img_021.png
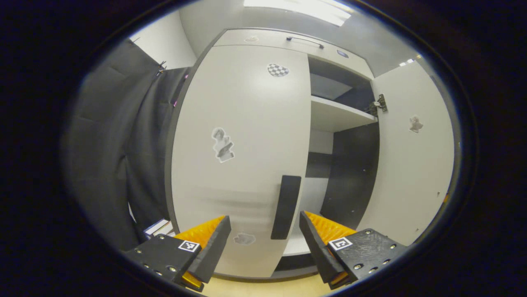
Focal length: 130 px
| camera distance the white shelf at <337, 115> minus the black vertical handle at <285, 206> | 143 mm |
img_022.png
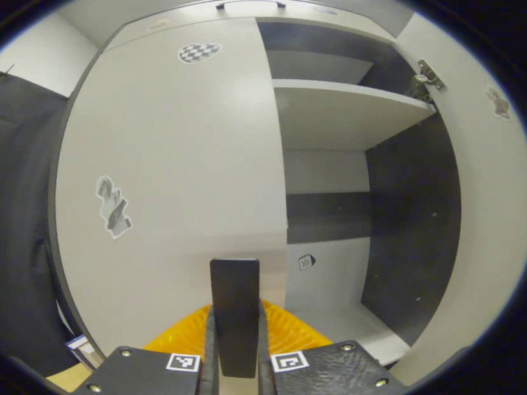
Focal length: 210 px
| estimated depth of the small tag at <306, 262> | 454 mm |
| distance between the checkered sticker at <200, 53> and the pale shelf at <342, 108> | 199 mm |
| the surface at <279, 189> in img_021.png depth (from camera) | 222 mm |
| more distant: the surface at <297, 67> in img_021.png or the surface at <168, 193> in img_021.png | the surface at <297, 67> in img_021.png |
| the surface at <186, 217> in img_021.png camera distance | 207 mm |
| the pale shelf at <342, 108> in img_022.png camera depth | 243 mm |
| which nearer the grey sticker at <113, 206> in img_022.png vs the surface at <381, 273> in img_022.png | the grey sticker at <113, 206> in img_022.png |
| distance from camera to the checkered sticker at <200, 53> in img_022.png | 168 mm |
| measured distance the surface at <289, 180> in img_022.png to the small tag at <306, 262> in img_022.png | 221 mm |
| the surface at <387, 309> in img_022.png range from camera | 330 mm |
